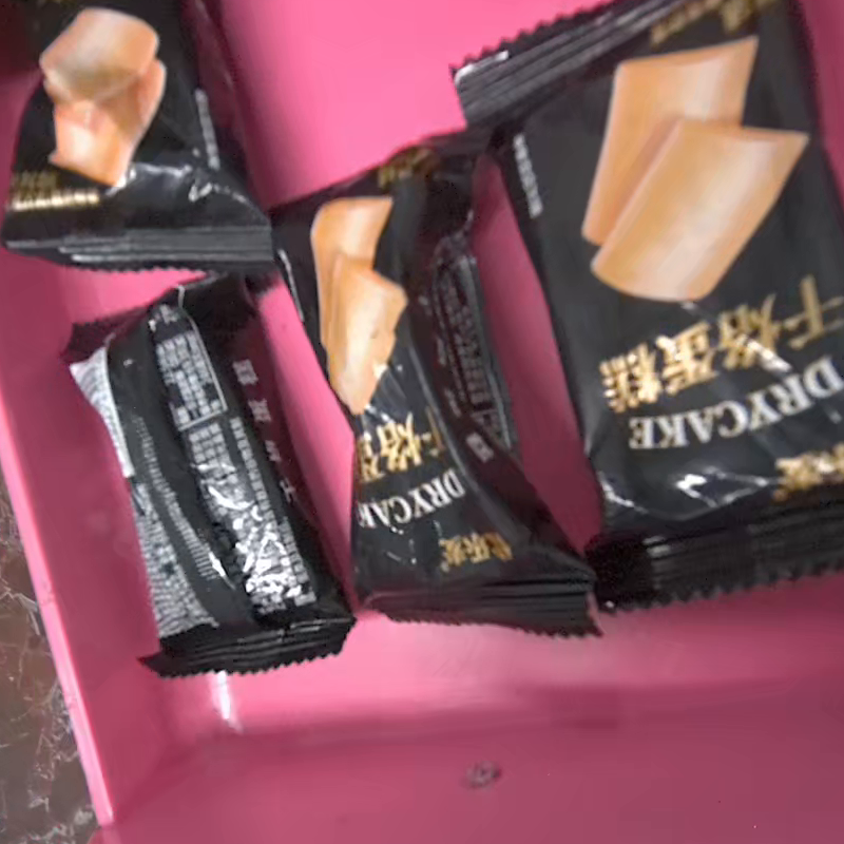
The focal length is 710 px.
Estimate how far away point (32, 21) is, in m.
0.141
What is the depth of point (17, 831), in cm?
36.1
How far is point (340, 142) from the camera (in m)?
0.143
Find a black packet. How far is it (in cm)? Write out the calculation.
Pixel: (172, 369)
Edges: (162, 298), (256, 670)
Span in the image = √((256 - 162)² + (670 - 298)²) = 384 px
Real span ≈ 7.6 cm
Distance from the camera = focal length · real span / span in the image = 710 · 7.6 / 384 = 14.1 cm
